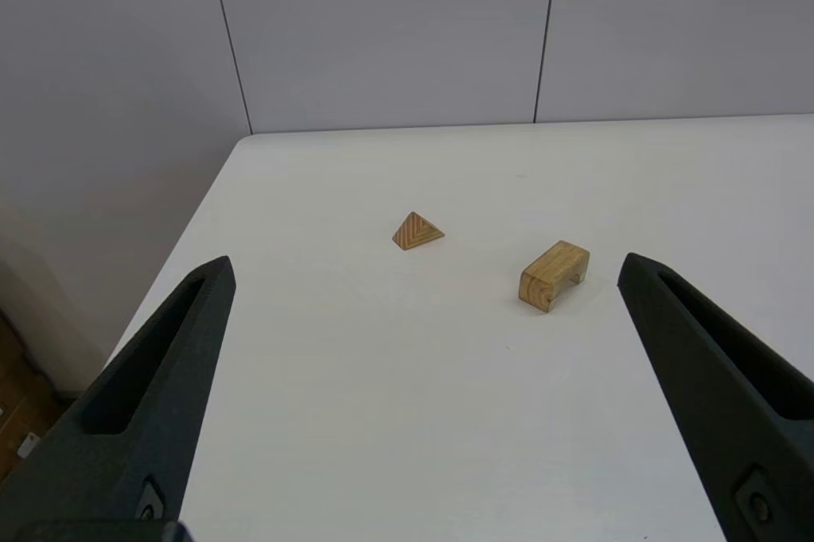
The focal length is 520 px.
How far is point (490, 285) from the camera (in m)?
0.452
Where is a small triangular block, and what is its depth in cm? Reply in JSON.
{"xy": [418, 232], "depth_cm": 50.4}
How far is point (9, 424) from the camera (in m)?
1.075
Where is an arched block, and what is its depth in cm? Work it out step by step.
Pixel: (552, 275)
Endpoints: (524, 301), (583, 248)
Size in pixels = √((583 − 524)² + (301 − 248)²) = 79 px
Real size ≈ 6.7 cm
Distance = focal length × real size ÷ size in pixels = 520 × 6.7 ÷ 79 = 44.1 cm
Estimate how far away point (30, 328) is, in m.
1.073
